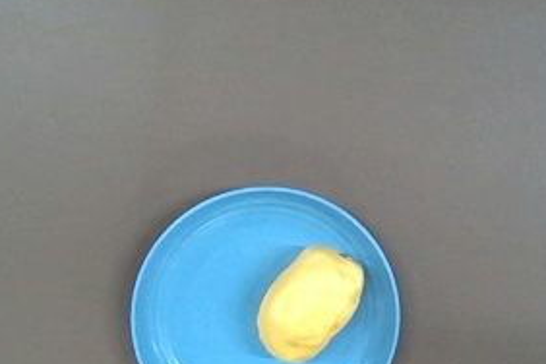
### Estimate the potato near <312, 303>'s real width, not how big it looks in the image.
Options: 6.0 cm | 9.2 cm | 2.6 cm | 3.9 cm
6.0 cm

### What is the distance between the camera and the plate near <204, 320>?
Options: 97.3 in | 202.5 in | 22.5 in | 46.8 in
22.5 in

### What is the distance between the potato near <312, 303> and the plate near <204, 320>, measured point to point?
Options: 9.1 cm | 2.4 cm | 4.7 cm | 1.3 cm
9.1 cm

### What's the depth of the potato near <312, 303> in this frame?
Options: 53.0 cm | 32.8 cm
53.0 cm

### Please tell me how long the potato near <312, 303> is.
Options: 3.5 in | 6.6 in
3.5 in

